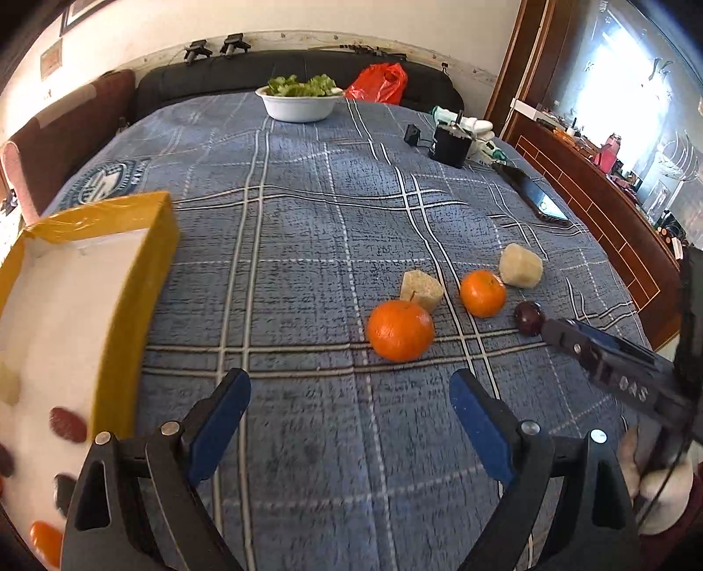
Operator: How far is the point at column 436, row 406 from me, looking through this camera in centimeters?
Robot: 14.3
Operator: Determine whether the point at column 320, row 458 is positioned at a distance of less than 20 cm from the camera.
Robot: Yes
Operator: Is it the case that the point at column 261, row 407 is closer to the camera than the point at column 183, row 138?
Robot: Yes
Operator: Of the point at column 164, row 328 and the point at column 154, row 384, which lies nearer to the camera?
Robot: point at column 154, row 384
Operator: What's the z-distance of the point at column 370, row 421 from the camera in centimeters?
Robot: 13.3
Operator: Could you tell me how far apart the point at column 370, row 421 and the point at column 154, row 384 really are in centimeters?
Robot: 12.6
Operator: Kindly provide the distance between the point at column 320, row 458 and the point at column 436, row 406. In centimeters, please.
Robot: 7.2
